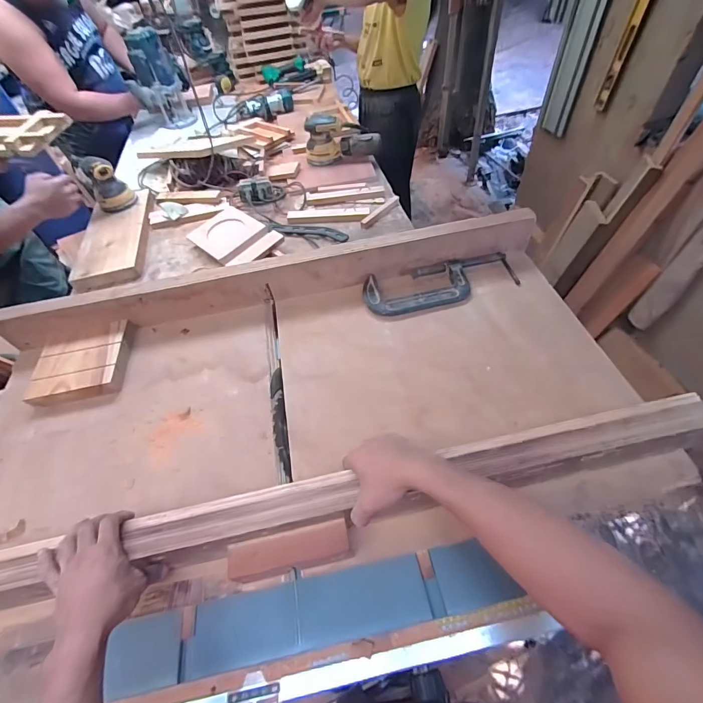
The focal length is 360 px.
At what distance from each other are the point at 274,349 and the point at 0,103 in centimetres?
245.7

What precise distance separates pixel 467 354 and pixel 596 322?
45.72 inches

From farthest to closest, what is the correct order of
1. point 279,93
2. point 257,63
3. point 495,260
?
point 257,63 → point 279,93 → point 495,260

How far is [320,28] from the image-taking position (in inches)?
52.91

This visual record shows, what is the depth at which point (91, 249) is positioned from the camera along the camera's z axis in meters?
1.014

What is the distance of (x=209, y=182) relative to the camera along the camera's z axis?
120.4 cm

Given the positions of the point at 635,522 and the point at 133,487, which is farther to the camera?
the point at 635,522

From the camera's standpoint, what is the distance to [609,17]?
134.0 cm

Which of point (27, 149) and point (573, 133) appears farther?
point (573, 133)

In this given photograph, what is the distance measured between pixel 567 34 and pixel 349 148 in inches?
44.78

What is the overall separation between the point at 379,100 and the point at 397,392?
140.8 cm

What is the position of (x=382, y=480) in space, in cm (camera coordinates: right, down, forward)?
(3.7, 15.6, 43.4)

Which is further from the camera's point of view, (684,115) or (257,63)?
(257,63)

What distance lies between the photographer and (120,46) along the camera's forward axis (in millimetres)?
1629

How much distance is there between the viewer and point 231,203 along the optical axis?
3.813 feet

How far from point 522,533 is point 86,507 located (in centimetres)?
64.3

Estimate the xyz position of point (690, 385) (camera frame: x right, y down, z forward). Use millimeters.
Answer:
(1303, 130, 1376)

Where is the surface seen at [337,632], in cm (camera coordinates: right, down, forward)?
(-2.0, 38.9, 49.7)

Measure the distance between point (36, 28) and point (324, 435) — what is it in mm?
1817

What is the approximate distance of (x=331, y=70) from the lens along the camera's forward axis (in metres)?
1.775

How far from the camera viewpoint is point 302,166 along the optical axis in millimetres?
1253

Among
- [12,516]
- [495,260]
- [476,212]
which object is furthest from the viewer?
[476,212]

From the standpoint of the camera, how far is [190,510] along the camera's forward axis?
1.613 ft
